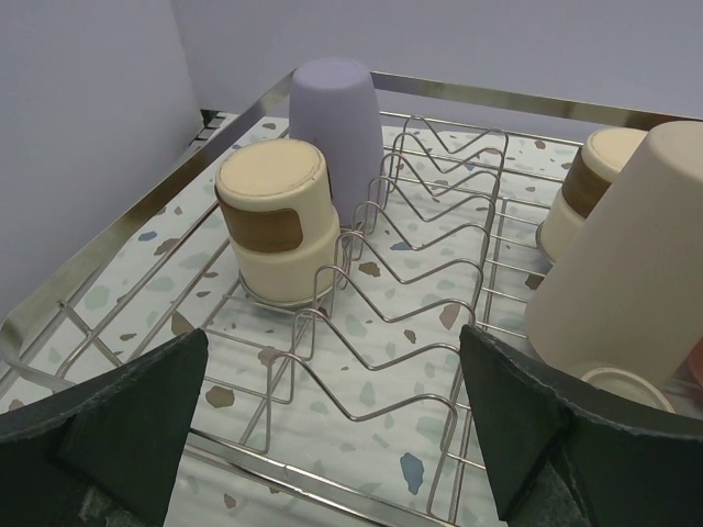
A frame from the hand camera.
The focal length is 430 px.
lateral move to align with the cream-ended cup located at (271, 186) (mm; count left as positive): +39
distance, fingertips to the lavender tumbler (mm): 183
approach-axis distance from fingertips to the cream-ended cup located at (271, 186) (mm): 109
